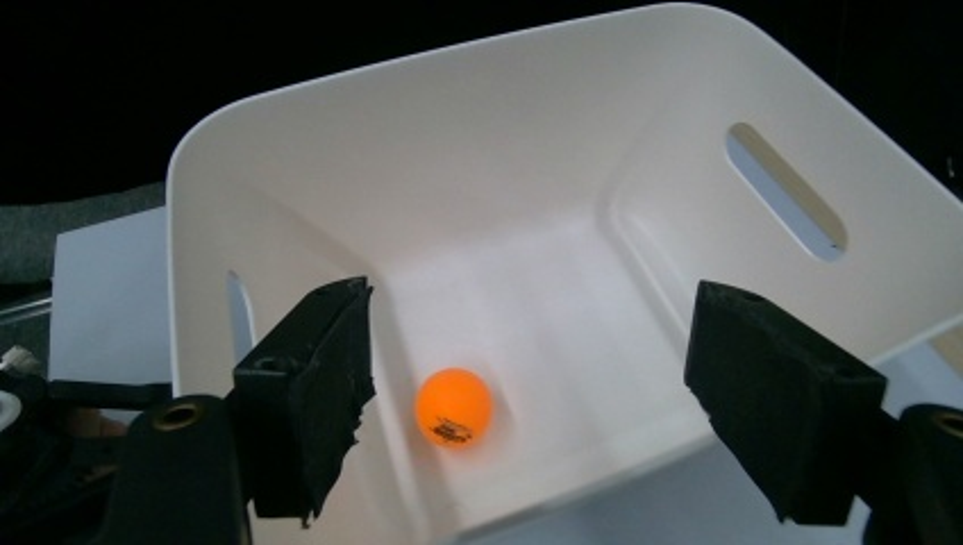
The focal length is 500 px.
[INFO] the orange ball width (real): 3.8 cm
[INFO] distance from camera to the orange ball: 24.3 cm
